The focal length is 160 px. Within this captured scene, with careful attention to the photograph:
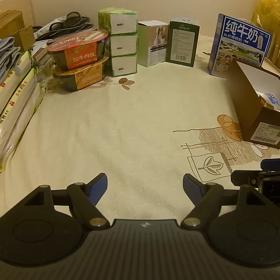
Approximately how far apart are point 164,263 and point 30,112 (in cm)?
53.1

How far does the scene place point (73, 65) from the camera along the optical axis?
17.56 inches

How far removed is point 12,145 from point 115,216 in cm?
33.0

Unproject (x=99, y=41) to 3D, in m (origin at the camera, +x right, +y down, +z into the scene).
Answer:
(-0.127, -0.299, 0.414)

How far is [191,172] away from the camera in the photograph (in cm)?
31.2

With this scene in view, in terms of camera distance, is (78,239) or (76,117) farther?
(76,117)

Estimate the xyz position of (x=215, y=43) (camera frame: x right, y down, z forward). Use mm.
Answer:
(311, -400, 523)

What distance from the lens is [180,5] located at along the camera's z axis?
921 mm

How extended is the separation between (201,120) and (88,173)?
318 millimetres

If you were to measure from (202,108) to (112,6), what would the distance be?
3.622 ft

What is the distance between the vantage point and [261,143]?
1.161 ft

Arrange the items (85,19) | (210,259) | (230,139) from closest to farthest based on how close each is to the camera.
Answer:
(210,259) < (230,139) < (85,19)

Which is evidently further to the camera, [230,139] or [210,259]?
[230,139]

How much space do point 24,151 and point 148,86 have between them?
43.5 cm

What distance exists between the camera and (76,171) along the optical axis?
12.33 inches

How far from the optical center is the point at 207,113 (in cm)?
43.7

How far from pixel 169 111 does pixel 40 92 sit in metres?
0.446

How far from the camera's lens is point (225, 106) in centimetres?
46.6

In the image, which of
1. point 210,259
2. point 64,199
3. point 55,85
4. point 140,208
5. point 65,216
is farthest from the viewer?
point 55,85

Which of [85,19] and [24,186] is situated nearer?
[24,186]

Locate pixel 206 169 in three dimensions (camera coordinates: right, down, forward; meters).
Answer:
(0.140, 0.064, 0.315)

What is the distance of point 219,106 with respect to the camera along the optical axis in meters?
0.461

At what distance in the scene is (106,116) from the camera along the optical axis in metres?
0.424
